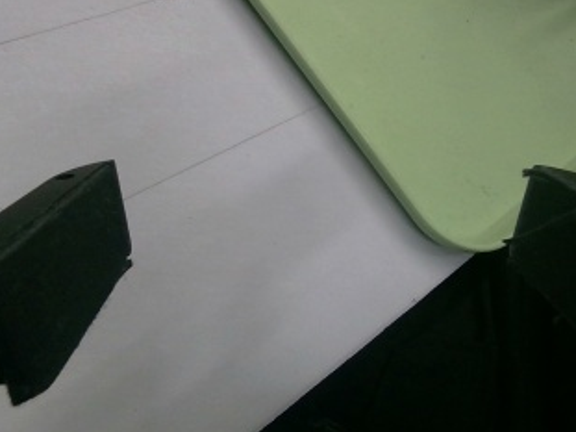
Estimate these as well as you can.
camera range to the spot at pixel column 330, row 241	7.2 inches
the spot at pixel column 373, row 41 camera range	9.0 inches
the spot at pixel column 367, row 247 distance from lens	7.3 inches
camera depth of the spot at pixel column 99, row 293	3.2 inches
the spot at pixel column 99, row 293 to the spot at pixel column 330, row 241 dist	4.6 inches
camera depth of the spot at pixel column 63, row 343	2.8 inches
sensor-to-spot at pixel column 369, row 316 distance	6.9 inches
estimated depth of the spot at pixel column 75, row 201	2.9 inches
